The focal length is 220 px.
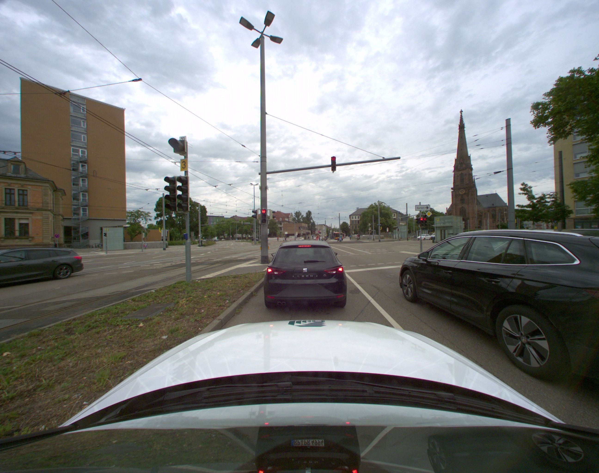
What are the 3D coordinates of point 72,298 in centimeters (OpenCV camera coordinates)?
(-643, 175, 622)

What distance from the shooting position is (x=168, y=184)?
7103 millimetres

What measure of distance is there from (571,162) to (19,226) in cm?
8016

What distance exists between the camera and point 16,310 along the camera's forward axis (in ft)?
17.4

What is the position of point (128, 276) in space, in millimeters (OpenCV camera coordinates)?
(-7745, 1811, 9891)

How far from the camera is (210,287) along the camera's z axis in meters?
6.40

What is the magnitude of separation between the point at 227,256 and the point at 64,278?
11.6 m

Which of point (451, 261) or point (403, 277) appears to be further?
point (403, 277)

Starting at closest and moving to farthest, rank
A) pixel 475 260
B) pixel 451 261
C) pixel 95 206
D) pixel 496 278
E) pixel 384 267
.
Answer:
pixel 496 278 < pixel 475 260 < pixel 451 261 < pixel 384 267 < pixel 95 206

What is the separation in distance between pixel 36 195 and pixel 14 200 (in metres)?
7.64

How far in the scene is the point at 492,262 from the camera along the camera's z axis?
305 centimetres

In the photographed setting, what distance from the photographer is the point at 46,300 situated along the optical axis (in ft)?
20.4

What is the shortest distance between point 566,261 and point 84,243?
7909 centimetres

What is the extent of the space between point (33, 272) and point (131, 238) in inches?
2578

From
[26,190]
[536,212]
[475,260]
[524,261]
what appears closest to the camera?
[524,261]

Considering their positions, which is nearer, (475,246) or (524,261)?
(524,261)

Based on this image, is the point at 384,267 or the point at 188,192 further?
the point at 384,267

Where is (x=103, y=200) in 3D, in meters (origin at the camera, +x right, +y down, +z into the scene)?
(-52.61, -9.03, 58.88)

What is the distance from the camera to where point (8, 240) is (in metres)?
31.0

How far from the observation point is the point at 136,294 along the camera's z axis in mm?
6576

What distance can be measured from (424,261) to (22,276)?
14171 millimetres

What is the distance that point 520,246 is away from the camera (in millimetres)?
2747

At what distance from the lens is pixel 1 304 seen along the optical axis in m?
5.85
